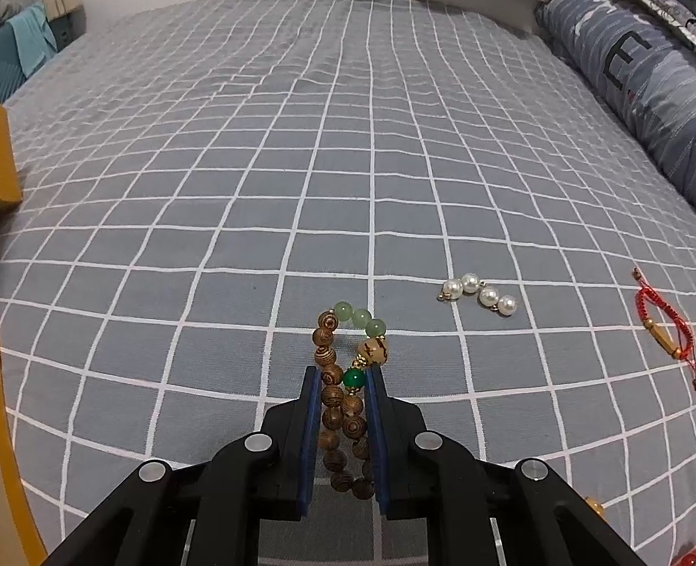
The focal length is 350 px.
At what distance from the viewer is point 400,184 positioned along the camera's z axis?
263 mm

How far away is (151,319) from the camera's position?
0.166 meters

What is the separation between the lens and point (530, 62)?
59.5 centimetres

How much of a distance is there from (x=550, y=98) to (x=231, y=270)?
651 millimetres

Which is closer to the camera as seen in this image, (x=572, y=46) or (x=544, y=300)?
(x=544, y=300)

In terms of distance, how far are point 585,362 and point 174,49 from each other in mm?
800

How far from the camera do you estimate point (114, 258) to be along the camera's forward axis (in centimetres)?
19.1

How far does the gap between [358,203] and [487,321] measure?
121 millimetres

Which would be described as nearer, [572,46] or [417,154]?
[417,154]

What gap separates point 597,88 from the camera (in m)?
0.568

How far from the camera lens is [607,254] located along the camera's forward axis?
0.775 ft

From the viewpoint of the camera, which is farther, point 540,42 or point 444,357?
point 540,42

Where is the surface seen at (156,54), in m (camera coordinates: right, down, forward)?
(-0.385, -0.471, 0.508)

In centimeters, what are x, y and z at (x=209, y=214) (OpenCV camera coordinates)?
(-9.6, -4.8, 22.4)

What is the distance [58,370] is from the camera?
5.40 inches

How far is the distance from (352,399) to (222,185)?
20.3cm

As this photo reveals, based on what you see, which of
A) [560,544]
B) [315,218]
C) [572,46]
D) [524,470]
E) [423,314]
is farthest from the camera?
[572,46]

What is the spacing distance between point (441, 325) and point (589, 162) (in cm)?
38.0

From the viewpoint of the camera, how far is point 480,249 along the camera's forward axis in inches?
8.73

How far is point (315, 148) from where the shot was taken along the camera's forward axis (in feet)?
0.949

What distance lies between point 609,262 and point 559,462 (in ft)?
0.605

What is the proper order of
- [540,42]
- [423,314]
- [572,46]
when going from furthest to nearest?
[540,42] → [572,46] → [423,314]

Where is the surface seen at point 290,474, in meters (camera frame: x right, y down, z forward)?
(-0.012, 0.041, 0.065)
